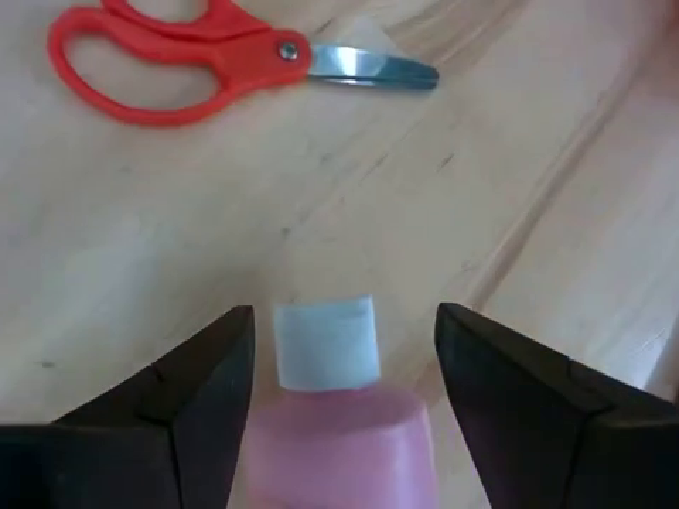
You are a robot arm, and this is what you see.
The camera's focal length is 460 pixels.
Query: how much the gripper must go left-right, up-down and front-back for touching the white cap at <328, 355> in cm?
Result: left by 0.6 cm; down by 0.8 cm; forward by 0.2 cm
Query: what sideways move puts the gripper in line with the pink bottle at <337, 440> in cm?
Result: left by 0.5 cm
